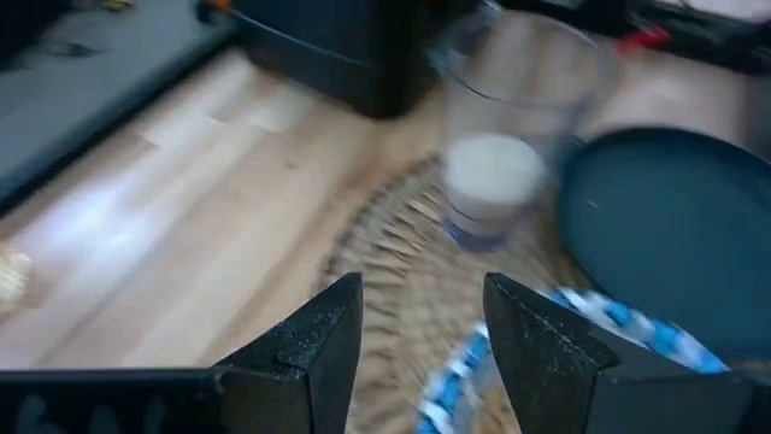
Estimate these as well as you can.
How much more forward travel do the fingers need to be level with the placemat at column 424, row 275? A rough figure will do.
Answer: 16 centimetres forward.
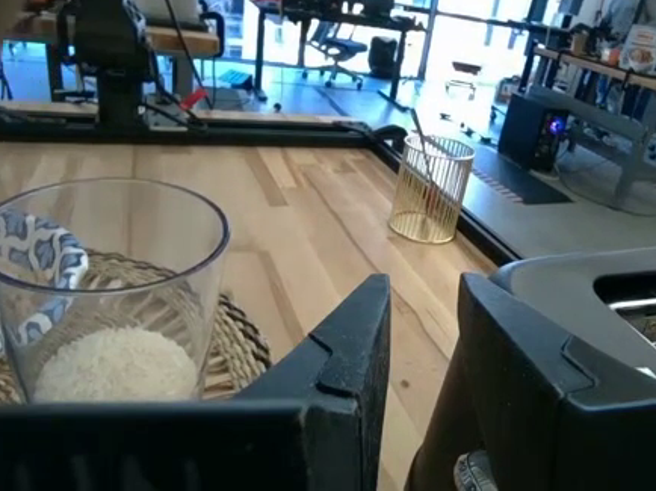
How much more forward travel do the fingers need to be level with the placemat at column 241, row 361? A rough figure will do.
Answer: 18 centimetres forward.
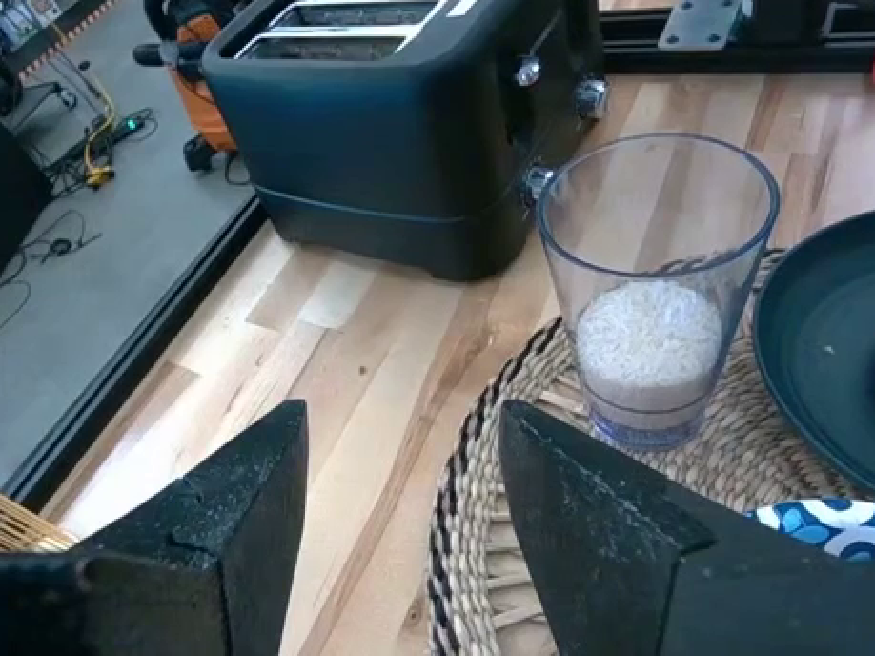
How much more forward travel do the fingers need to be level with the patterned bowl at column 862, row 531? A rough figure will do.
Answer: 10 centimetres forward.
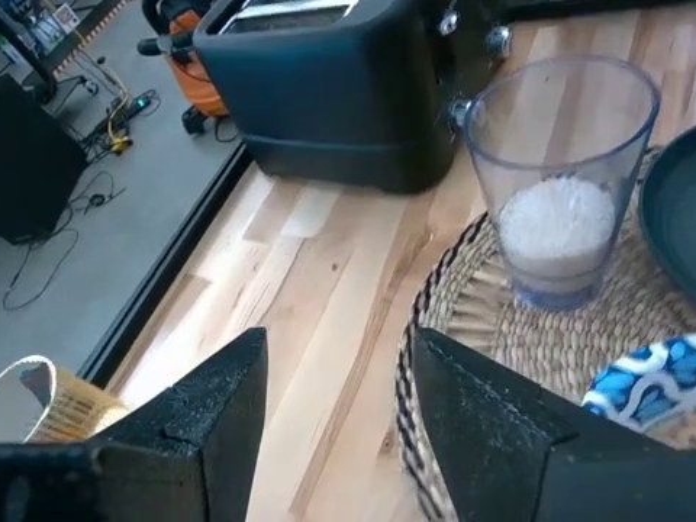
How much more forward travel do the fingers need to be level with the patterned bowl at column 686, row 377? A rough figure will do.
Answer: 11 centimetres forward.
